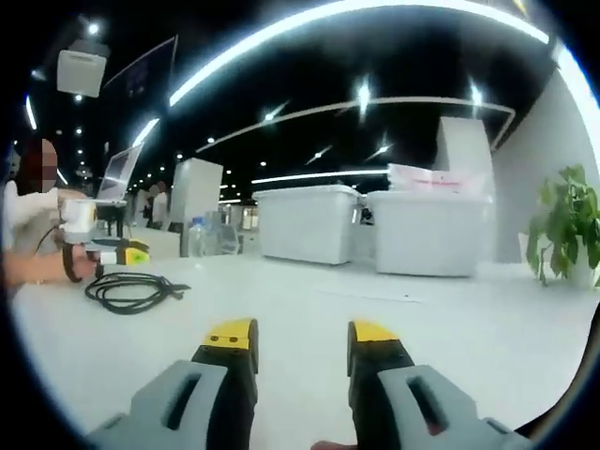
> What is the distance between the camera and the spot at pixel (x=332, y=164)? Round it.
4.81 meters
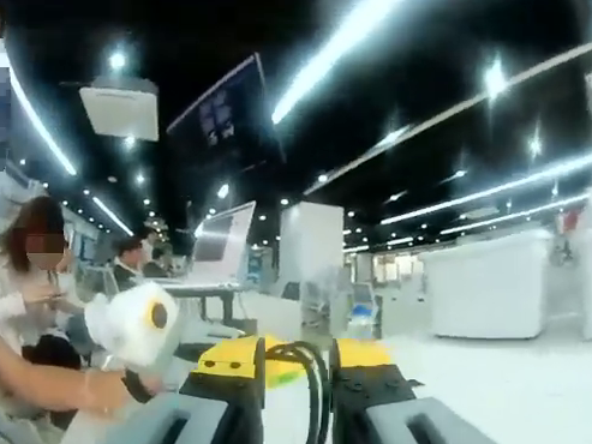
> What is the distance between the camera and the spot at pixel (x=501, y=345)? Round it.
0.43 meters
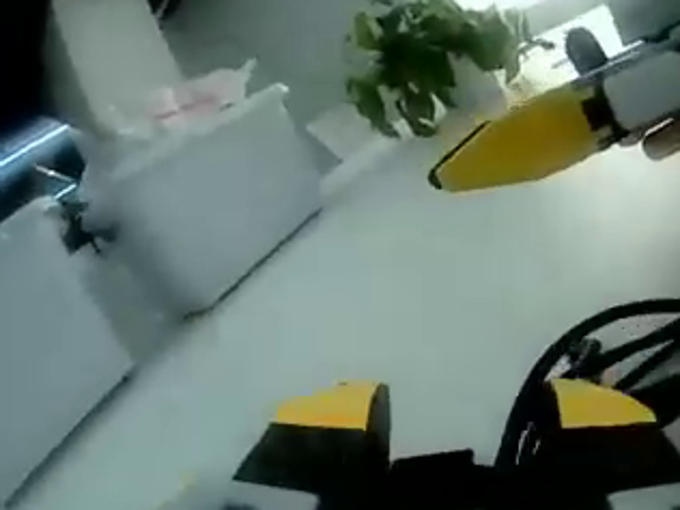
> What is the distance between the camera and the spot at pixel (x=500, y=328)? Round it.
0.23 meters
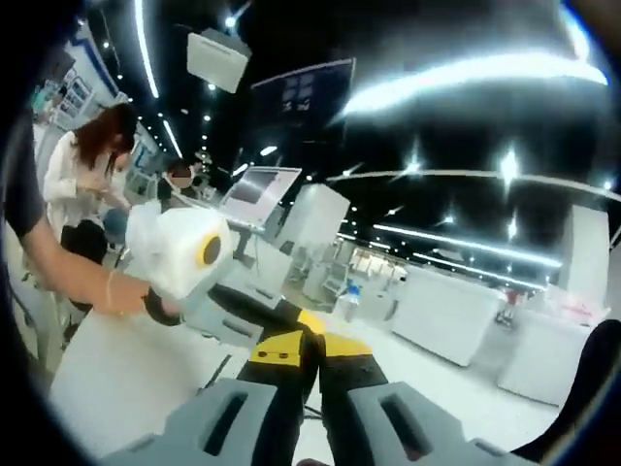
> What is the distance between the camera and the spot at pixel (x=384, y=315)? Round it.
2.54 meters
